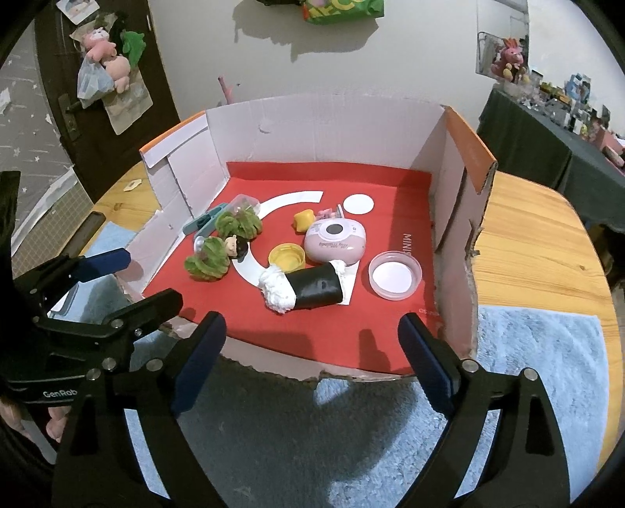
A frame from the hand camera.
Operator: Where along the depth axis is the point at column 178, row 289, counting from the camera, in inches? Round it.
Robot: 8 inches
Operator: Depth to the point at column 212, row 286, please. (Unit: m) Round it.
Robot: 0.20 meters
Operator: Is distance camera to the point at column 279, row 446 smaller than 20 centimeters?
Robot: yep
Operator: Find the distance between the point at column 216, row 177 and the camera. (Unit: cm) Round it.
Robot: 30 centimeters
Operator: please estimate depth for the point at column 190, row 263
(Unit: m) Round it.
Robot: 0.18 meters
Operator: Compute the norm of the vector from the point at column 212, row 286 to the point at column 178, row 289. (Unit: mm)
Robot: 36 millimeters
